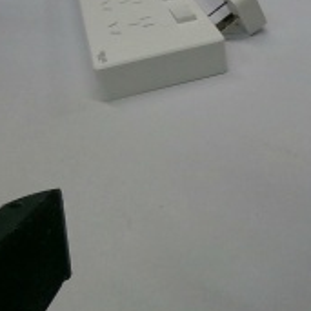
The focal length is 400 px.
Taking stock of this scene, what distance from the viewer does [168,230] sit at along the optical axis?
0.18 metres

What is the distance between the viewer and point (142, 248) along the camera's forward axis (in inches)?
6.89

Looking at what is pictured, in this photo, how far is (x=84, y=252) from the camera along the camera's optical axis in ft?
0.59

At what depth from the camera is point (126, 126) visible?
243 mm

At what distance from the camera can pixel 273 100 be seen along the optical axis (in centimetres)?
23.8

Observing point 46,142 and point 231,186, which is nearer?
point 231,186

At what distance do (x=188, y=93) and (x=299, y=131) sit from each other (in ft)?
0.26

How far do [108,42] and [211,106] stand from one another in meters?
0.08

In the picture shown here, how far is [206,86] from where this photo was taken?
261 millimetres

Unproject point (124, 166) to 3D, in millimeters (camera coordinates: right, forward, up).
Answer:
(-16, 217, -6)

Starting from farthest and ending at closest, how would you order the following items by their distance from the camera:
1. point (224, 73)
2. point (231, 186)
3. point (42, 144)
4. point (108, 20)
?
point (108, 20) → point (224, 73) → point (42, 144) → point (231, 186)

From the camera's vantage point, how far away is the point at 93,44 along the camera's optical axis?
27.5cm

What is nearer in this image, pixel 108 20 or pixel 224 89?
pixel 224 89

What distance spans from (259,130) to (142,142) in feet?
0.22

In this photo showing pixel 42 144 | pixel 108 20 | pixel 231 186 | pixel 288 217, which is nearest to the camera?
pixel 288 217

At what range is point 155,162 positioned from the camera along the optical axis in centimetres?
21.5

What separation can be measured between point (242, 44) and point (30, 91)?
15.6cm

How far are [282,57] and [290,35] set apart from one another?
0.03 meters

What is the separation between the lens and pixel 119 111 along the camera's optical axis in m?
0.26

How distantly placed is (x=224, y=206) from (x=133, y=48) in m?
0.13

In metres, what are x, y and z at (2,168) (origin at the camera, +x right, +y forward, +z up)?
(-0.083, 0.234, -0.007)

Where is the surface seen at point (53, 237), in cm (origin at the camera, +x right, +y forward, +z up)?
(-2.3, 9.3, -1.9)
